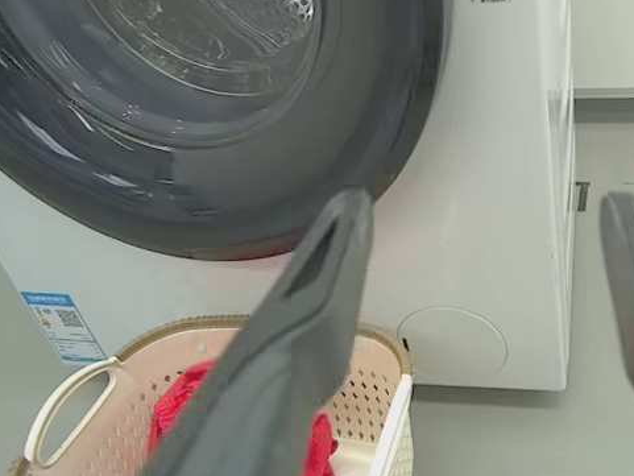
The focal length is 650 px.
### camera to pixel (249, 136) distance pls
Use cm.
54.3 centimeters

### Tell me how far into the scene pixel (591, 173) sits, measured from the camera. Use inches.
37.9 inches

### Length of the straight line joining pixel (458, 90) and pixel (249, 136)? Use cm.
17.5 centimeters

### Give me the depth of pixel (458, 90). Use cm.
46.6 centimeters

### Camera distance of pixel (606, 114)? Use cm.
111.8 centimeters

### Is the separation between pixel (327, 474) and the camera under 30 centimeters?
no

